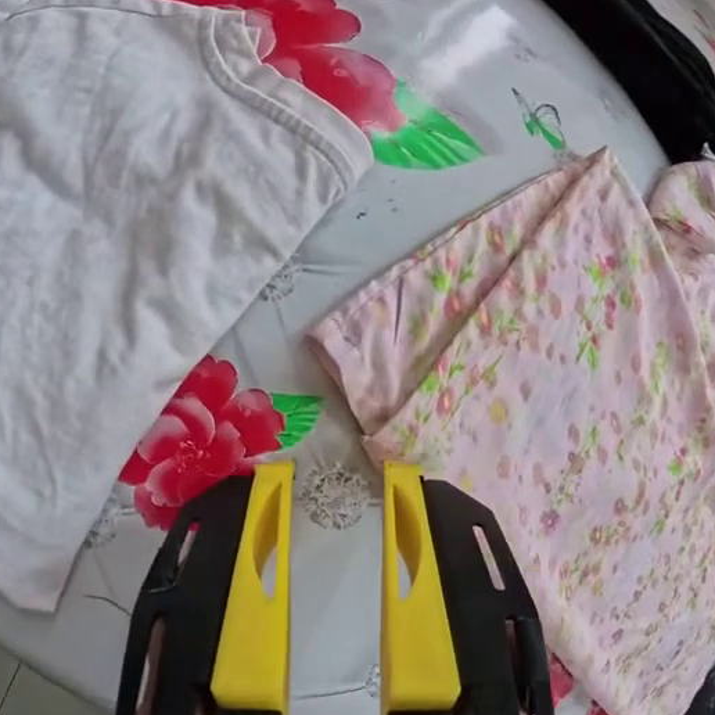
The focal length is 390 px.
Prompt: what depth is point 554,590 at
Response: 0.225m

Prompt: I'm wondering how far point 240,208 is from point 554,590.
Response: 0.304m

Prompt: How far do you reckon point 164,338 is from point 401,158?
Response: 0.164m

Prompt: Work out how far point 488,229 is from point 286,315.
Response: 0.134m

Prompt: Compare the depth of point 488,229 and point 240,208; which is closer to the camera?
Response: point 240,208

